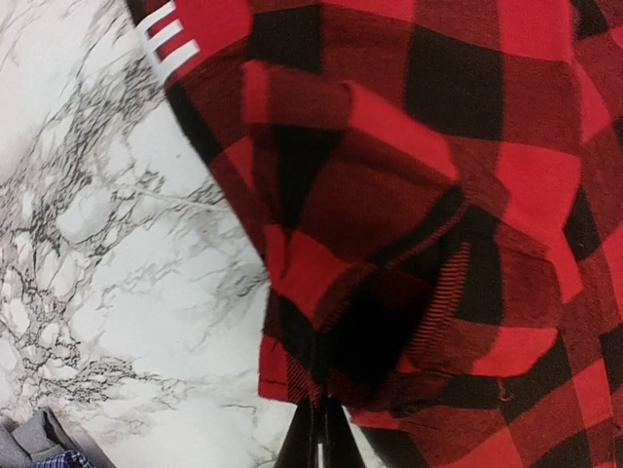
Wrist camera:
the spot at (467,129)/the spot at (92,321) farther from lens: spot at (92,321)
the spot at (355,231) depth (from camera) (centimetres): 8.9
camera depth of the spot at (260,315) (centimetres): 12.5
